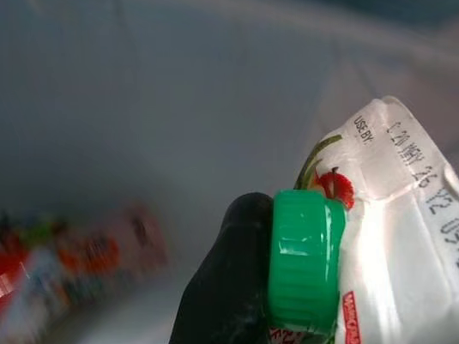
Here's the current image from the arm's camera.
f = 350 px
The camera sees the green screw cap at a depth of 6.3 centimeters.
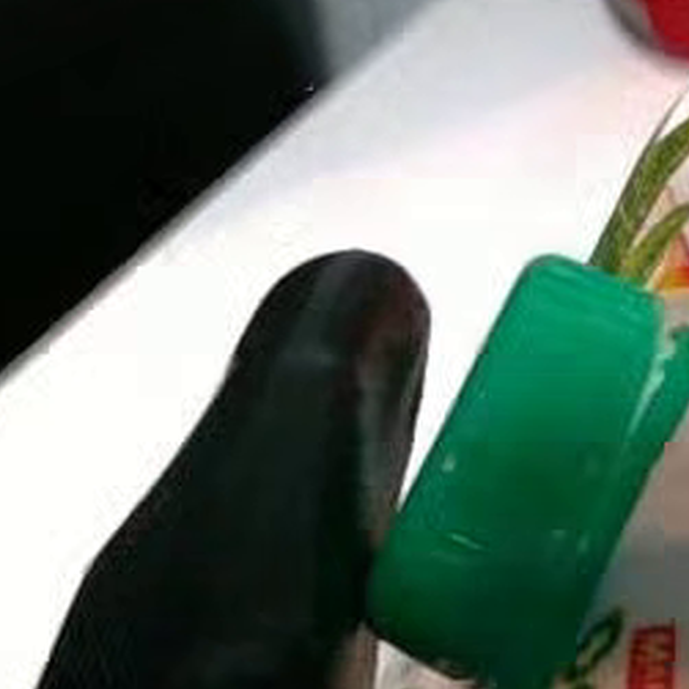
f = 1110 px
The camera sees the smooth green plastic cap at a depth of 7.8 centimeters.
